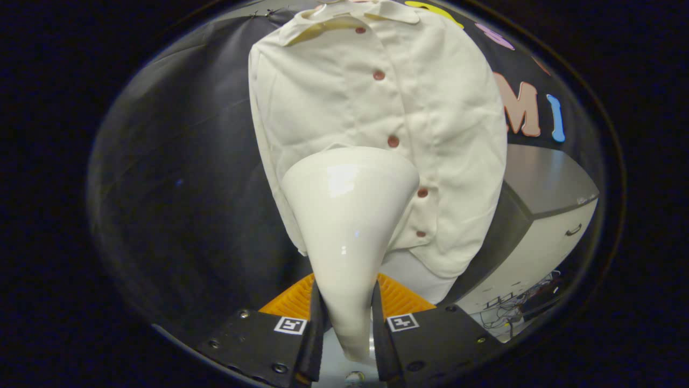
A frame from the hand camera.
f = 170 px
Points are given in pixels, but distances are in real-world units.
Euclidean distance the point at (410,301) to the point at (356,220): 65 mm
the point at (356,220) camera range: 97 mm
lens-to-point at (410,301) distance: 78 mm
